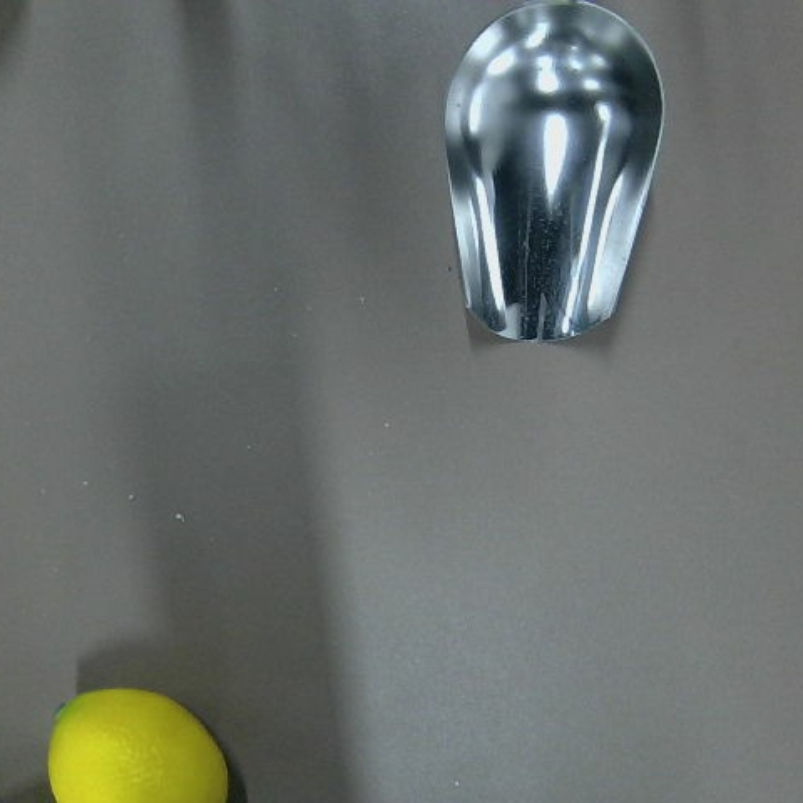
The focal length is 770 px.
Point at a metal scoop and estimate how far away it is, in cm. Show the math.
Pixel: (554, 101)
Edge pixels: (449, 171), (651, 171)
Apparent size = 651 - 449 = 202 px
Real size: about 9.3 cm
Distance from the camera = focal length * real size / apparent size = 770 * 9.3 / 202 = 35.5 cm
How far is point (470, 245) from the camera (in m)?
0.37
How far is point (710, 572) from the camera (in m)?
0.38
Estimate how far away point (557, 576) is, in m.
0.38
